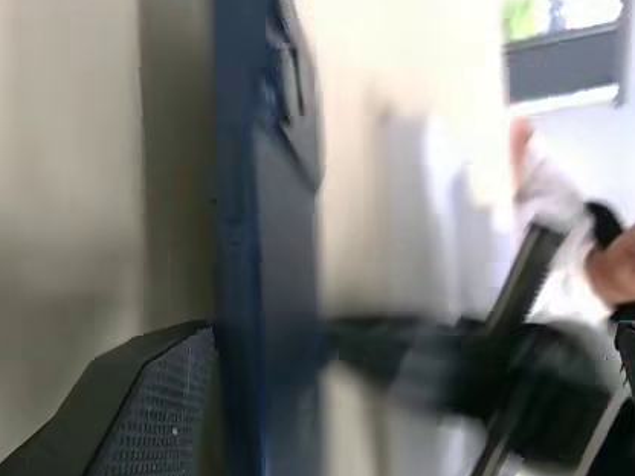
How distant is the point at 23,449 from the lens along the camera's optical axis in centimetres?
6.4

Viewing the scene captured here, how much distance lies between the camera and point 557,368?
190 millimetres

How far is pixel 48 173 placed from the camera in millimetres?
108

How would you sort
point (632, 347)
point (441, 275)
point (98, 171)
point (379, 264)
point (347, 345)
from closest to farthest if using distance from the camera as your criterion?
point (632, 347) → point (98, 171) → point (347, 345) → point (379, 264) → point (441, 275)

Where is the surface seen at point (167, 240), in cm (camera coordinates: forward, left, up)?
(13.1, 3.2, -0.1)

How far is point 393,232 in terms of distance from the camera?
0.870 ft

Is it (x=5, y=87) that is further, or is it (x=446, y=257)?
(x=446, y=257)

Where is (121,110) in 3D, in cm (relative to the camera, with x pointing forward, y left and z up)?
(12.6, 3.9, 2.5)

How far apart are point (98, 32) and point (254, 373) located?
7.3 centimetres

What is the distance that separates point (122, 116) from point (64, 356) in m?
0.049

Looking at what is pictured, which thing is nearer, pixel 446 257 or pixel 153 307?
pixel 153 307

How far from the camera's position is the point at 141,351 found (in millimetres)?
83

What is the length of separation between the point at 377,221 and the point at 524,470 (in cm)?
11.4

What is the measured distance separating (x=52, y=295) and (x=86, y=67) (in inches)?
1.74

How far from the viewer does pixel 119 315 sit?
116 mm

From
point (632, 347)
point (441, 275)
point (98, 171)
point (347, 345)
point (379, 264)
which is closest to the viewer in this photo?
point (632, 347)

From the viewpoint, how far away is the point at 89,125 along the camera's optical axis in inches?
4.62

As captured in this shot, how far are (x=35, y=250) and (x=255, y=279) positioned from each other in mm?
37

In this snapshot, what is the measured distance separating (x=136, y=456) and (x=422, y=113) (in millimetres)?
282

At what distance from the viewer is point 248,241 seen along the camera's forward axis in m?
0.114

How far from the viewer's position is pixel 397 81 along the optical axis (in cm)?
29.5

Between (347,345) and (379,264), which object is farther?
(379,264)

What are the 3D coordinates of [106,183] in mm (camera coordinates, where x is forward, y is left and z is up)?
(119, 40, 10)
